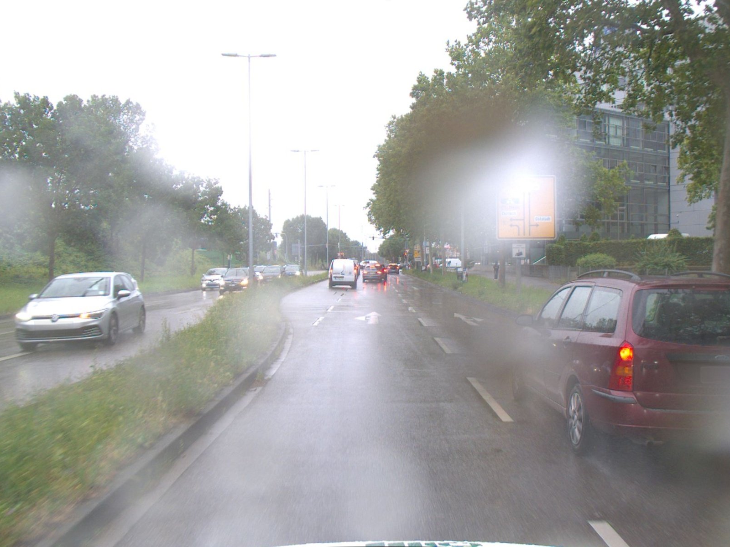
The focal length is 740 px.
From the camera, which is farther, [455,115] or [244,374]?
[455,115]

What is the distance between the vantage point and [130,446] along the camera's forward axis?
17.7 feet

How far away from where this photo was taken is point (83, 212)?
37656mm

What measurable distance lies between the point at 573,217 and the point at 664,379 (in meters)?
35.4

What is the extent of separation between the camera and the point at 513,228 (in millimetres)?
31827

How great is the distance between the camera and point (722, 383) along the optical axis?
4882mm

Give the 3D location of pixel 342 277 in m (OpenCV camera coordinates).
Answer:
(-1.38, 0.22, 46.18)

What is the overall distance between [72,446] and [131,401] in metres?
1.34

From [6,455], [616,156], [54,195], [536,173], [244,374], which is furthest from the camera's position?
[54,195]

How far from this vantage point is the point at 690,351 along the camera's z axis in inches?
193

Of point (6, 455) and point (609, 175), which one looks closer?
point (6, 455)

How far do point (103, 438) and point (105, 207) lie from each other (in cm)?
3406

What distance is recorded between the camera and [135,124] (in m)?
64.8

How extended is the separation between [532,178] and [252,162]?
40.1ft

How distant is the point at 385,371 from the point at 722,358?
6457 mm

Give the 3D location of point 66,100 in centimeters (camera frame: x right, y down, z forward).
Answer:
(-1541, -856, 3847)

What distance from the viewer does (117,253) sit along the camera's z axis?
214 feet

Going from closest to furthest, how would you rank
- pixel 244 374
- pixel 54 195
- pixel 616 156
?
pixel 244 374
pixel 616 156
pixel 54 195

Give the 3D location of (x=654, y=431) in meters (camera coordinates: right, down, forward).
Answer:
(1.94, 1.01, 4.89)

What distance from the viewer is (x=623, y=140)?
30.6m

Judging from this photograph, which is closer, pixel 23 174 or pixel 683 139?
pixel 683 139

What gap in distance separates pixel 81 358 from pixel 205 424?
29.1 feet

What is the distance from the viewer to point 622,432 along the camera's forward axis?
5.11 m
